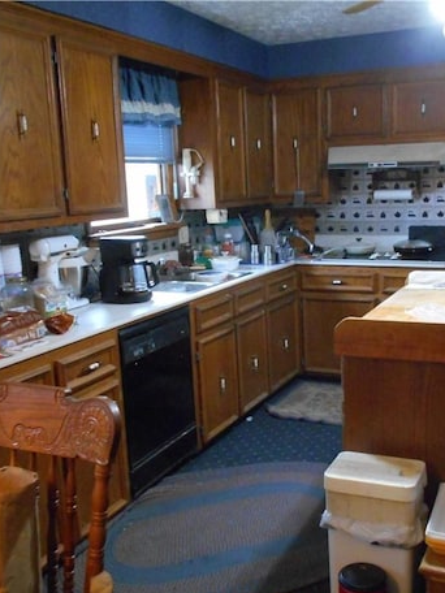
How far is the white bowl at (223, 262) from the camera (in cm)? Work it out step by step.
Endpoints: (211, 263), (240, 262)
True size ≈ 19.2 cm
Size in the image = √((240 − 211)² + (263 − 262)²) = 29 px
Focal length ≈ 640 px
Depth = focal length × true size ÷ size in the image = 640 × 19.2 ÷ 29 = 423.7 cm
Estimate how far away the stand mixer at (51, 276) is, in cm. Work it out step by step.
Endpoints: (58, 235), (58, 313)
True size ≈ 37.0 cm
Size in the image = 313 − 235 = 78 px
Depth = focal length × true size ÷ size in the image = 640 × 37.0 ÷ 78 = 303.6 cm
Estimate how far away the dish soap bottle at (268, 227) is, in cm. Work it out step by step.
Endpoints: (267, 208), (267, 246)
True size ≈ 28.0 cm
Size in the image = 246 − 208 = 38 px
Depth = focal length × true size ÷ size in the image = 640 × 28.0 ÷ 38 = 471.6 cm
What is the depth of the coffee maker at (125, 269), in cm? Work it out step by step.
Endpoints: (129, 236), (129, 303)
True size ≈ 33.7 cm
Size in the image = 303 − 236 = 67 px
Depth = focal length × true size ÷ size in the image = 640 × 33.7 ÷ 67 = 321.9 cm
